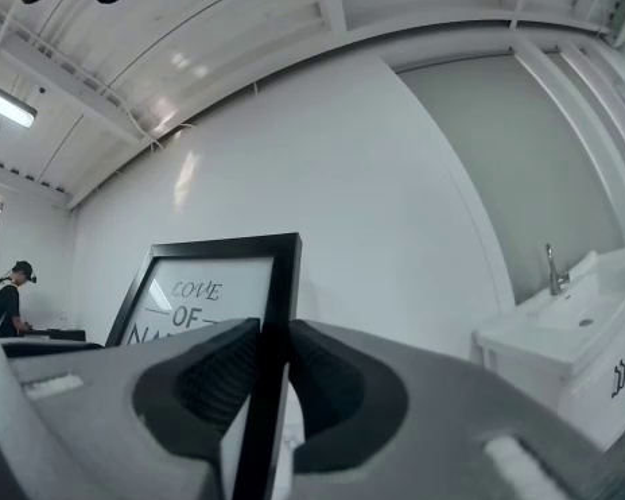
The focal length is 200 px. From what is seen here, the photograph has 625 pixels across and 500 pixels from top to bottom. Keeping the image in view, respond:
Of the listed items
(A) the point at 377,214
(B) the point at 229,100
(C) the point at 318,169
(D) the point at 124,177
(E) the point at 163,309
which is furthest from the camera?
(D) the point at 124,177

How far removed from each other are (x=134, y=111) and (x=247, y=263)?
7.867 ft

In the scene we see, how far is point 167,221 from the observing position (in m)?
1.36

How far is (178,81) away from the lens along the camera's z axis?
48.07 inches

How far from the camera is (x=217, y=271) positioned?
0.14 meters

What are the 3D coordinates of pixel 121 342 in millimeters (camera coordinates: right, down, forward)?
(-144, 80, 115)

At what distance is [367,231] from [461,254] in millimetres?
470

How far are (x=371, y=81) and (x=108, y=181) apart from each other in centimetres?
322.8

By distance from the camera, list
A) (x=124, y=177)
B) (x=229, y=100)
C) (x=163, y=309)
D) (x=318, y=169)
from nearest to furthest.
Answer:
1. (x=163, y=309)
2. (x=318, y=169)
3. (x=229, y=100)
4. (x=124, y=177)

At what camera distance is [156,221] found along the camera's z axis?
4.560ft

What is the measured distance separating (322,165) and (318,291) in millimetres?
712

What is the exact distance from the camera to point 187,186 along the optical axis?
54.33 inches

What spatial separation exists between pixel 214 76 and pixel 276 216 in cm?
149.2

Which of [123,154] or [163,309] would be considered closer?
[163,309]

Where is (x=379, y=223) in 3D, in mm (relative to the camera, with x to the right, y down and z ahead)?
(332, -128, 1020)

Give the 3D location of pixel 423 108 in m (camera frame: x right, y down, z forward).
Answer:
(0.748, -0.861, 1.093)

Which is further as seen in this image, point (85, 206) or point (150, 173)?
point (85, 206)

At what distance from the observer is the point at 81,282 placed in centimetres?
154.9

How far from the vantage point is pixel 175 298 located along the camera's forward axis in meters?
0.13

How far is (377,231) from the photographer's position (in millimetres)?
1013

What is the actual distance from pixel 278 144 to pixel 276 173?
233 mm

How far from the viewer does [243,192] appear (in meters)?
1.24

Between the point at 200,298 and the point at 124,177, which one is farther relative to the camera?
the point at 124,177
